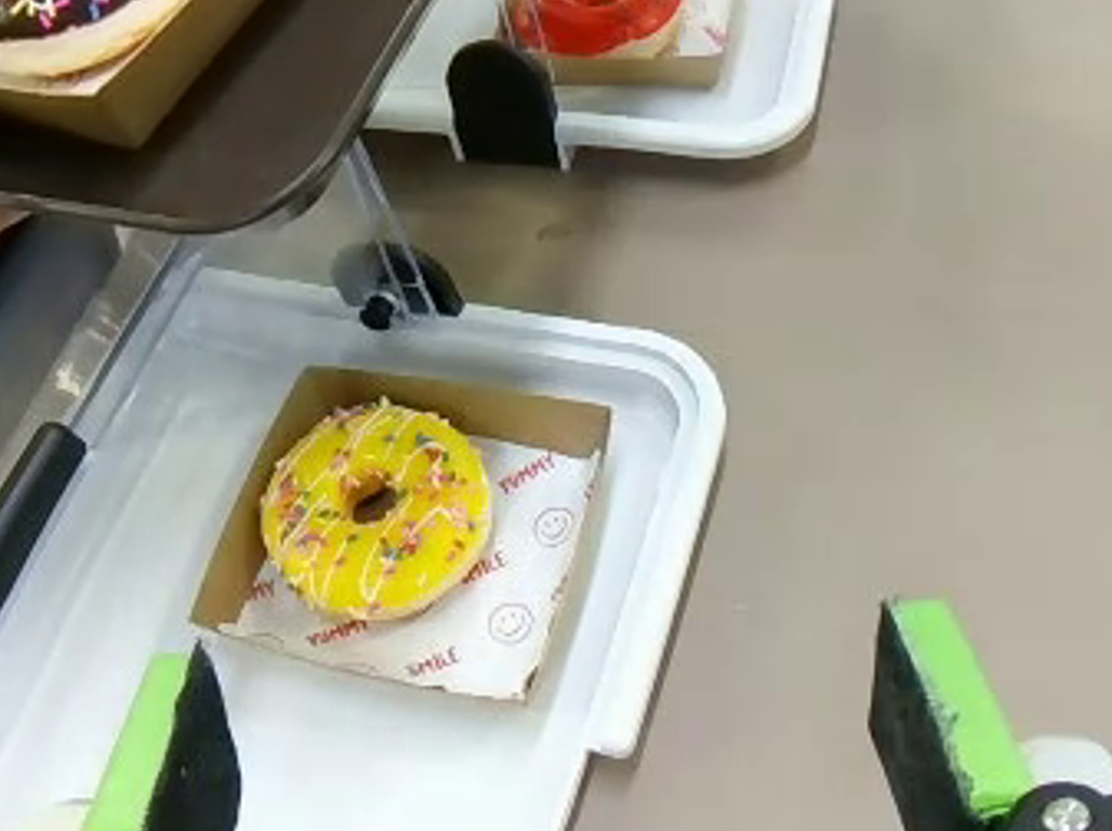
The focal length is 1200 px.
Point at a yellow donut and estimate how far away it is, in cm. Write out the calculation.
Location: (377, 502)
Edges: (298, 591), (457, 433)
Span in pixels = √((457 − 298)² + (591 − 433)²) = 224 px
True span ≈ 9.0 cm
Distance = focal length × true span / span in pixels = 1200 × 9.0 / 224 = 48.2 cm
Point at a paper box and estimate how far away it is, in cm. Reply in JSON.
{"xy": [480, 641], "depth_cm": 45.1}
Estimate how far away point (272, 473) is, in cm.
49.4
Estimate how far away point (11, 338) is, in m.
0.58
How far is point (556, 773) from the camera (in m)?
0.40
